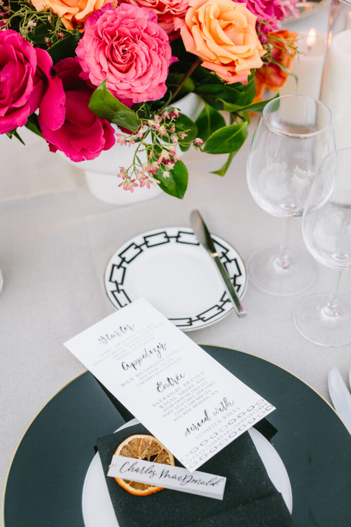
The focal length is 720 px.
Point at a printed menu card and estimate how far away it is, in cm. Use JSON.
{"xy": [168, 382], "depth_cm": 69.3}
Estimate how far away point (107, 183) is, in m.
0.938
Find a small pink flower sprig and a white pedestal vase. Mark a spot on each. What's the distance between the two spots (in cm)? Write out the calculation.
Small pink flower sprig: pixel (155, 148), depth ~ 77.7 cm
White pedestal vase: pixel (124, 157), depth ~ 81.2 cm
Difference across the image ~ 3.7 cm
Depth difference = 81.2 - 77.7 = 3.5 cm
Straight-line distance = sqrt(difference across the image**2 + depth difference**2) = sqrt(3.7**2 + 3.5**2) = 5.1 cm
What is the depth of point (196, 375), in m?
0.696
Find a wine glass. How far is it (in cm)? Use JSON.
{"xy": [286, 183], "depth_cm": 79.2}
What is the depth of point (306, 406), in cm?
67.4
